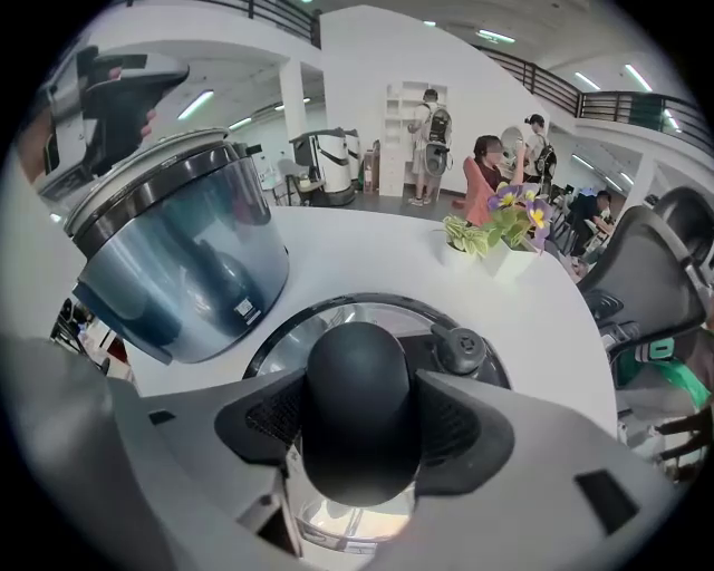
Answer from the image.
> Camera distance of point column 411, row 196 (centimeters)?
264.5
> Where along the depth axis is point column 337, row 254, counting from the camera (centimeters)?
29.4
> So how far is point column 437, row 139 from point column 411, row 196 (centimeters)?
102.2
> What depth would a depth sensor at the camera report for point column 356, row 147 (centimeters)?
242.3
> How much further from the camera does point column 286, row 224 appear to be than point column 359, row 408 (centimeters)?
31.3
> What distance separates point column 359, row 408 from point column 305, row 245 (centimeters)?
30.4
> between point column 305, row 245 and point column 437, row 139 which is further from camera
point column 437, row 139
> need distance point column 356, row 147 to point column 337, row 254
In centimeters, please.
318.3
